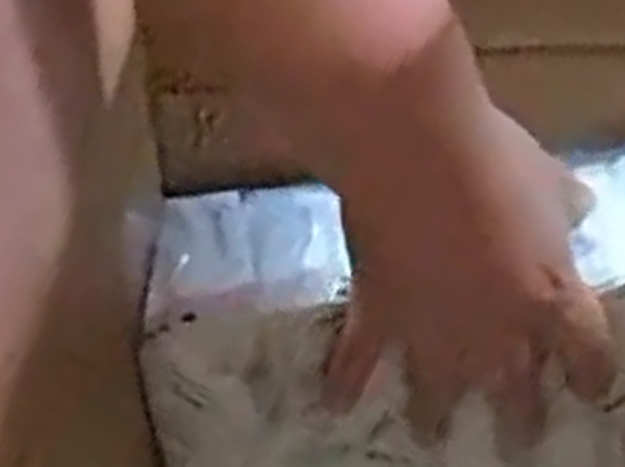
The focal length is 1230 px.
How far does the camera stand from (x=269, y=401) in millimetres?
483

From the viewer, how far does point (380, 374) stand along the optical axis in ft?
1.549

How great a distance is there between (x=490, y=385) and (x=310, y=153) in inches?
5.03

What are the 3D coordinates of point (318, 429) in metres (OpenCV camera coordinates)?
(0.002, 0.079, 0.492)

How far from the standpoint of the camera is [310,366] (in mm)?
472

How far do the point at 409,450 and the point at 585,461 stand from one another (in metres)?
0.073

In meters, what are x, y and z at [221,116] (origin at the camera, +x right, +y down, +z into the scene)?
(-0.038, -0.048, 0.519)

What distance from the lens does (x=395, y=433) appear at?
49.8 cm

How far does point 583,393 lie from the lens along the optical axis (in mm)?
489

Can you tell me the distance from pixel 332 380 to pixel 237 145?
0.115 metres

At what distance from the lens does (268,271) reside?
477 millimetres

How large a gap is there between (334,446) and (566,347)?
103mm

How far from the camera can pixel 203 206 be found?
0.519 meters

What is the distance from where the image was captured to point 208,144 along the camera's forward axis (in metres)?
0.526

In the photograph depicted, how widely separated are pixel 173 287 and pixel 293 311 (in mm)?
46

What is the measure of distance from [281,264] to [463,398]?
89mm

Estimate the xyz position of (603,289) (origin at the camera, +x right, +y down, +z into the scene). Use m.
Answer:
(0.109, 0.021, 0.461)

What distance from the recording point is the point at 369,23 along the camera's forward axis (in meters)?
0.354
